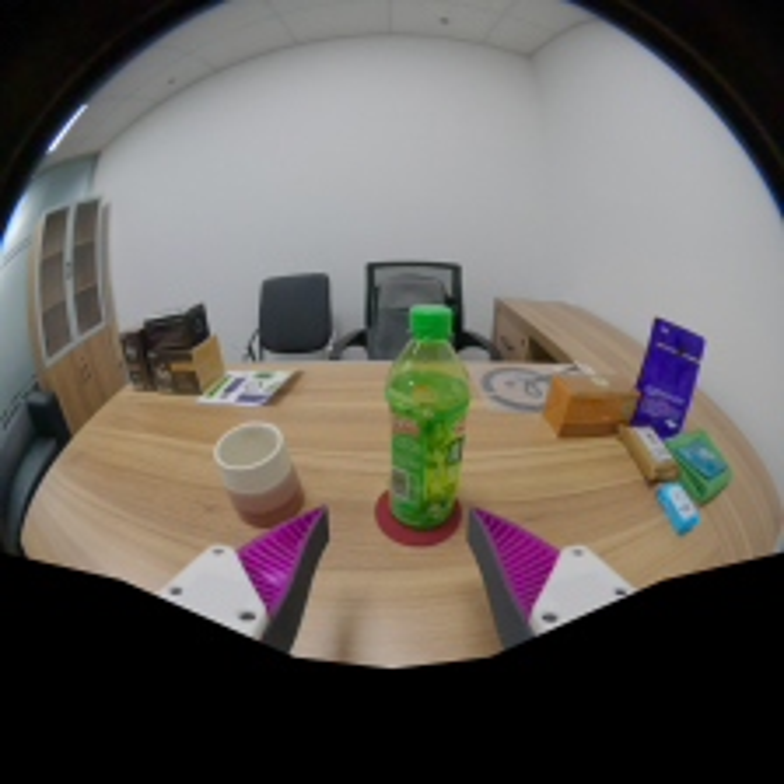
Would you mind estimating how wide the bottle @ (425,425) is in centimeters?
5.3 cm wide.
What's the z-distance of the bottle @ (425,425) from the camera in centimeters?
It's about 21.3 cm away.
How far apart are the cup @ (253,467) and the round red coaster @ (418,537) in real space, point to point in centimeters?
Looks like 16.4 cm.
